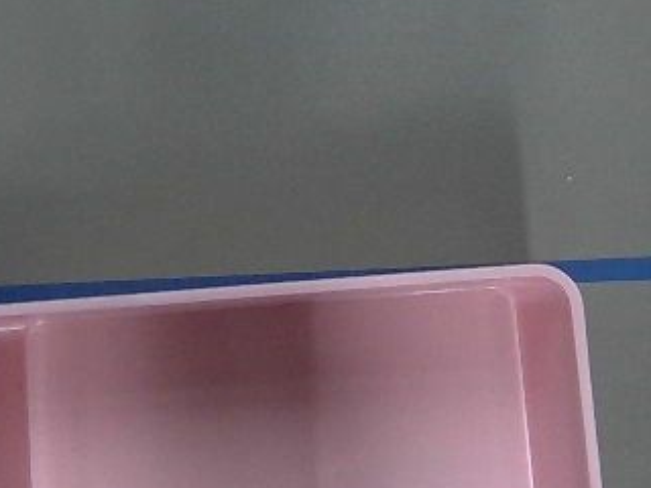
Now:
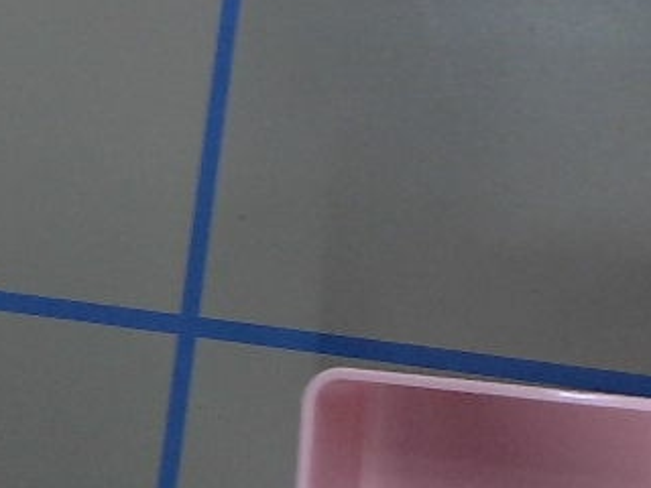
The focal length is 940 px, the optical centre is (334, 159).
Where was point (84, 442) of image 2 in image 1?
out of view
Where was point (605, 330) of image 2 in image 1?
[257, 234]
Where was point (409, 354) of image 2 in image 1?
[66, 293]
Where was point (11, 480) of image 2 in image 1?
out of view
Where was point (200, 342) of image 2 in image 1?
out of view
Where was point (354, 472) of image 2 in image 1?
[16, 423]
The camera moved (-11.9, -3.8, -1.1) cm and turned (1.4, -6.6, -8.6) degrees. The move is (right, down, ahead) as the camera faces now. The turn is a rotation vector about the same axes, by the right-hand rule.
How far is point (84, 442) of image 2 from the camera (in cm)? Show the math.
In image 1: out of view, so can't triangulate
Depth: about 47.9 cm
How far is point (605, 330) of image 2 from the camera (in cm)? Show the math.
In image 1: (257, 234)
Lens distortion: small
Corrected for the turn = (257, 234) rotated by (-1.4, 6.6, 8.6) degrees = (353, 253)
Shift in x = 353 - 605 = -252 px
Pixels from centre = 353 - 334 = 19 px
Depth = (focal length * move right - pixels from centre * move ahead) / shift = (940 * (-11.9) - 19 * (-1.1)) / (-252) = (-11186 - (-20.9)) / (-252) = -11165.1 / (-252) = 44.3 cm
